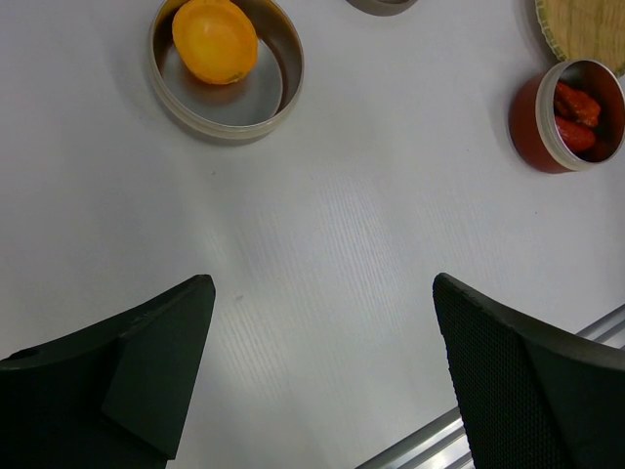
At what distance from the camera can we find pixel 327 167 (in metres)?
0.351

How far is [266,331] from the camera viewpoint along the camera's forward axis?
1.084ft

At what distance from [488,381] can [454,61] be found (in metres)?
0.386

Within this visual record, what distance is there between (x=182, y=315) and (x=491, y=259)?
373 mm

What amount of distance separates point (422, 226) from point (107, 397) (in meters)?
0.342

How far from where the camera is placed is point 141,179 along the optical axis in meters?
0.299

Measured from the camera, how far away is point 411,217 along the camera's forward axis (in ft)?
1.245

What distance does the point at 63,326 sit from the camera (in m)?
0.280

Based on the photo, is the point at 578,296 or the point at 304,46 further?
the point at 578,296

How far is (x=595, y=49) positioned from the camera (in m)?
0.457

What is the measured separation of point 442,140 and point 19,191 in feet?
1.219

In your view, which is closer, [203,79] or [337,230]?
[203,79]

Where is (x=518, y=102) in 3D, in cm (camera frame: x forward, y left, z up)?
(41.1, -21.8, 14.5)

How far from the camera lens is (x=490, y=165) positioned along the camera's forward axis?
412mm

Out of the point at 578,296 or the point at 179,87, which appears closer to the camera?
the point at 179,87

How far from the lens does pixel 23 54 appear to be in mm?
275

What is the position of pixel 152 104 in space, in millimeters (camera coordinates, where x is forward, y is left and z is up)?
(303, 132, 105)
